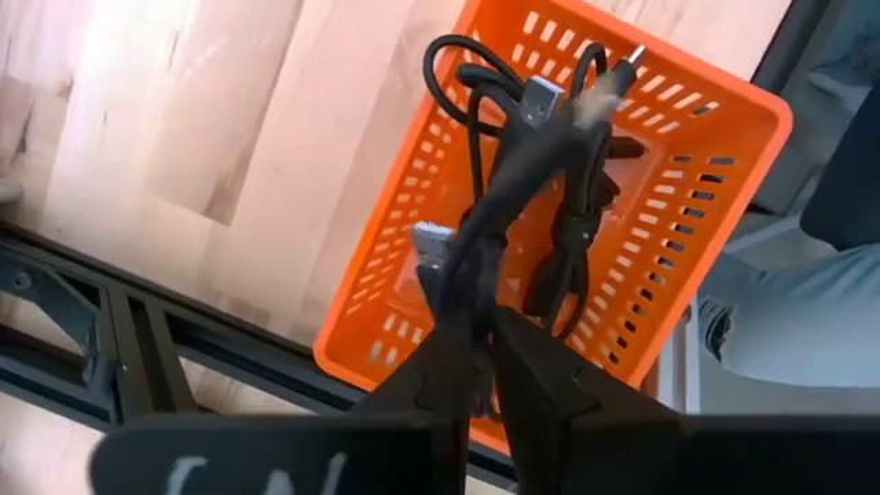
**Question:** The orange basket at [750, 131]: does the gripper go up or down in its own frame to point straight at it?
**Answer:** Up.

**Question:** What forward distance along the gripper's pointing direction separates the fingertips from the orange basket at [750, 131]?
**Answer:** 7 cm.

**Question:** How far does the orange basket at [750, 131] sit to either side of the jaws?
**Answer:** Right by 10 cm.

